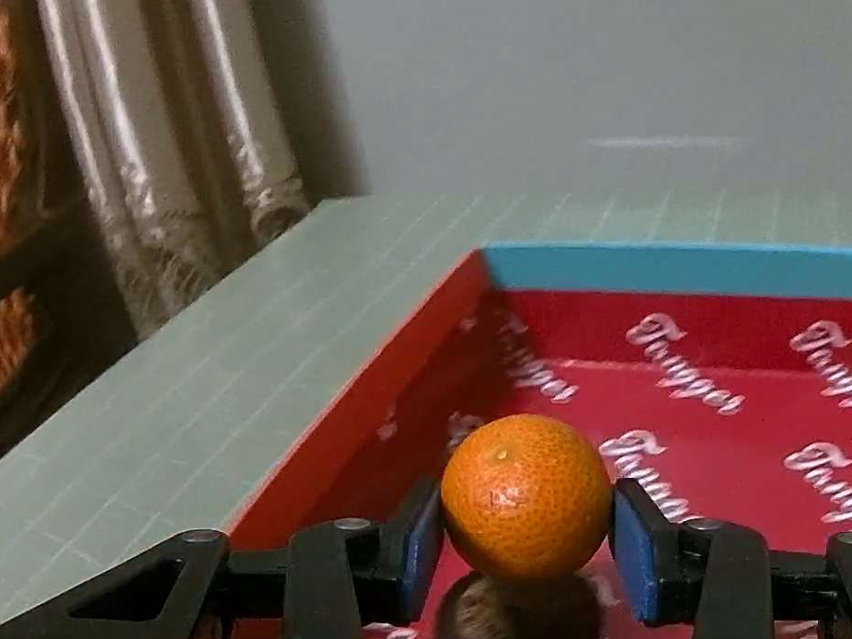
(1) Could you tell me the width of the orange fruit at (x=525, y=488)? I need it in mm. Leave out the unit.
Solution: 35
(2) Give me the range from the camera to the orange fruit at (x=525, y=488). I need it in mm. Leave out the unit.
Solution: 132
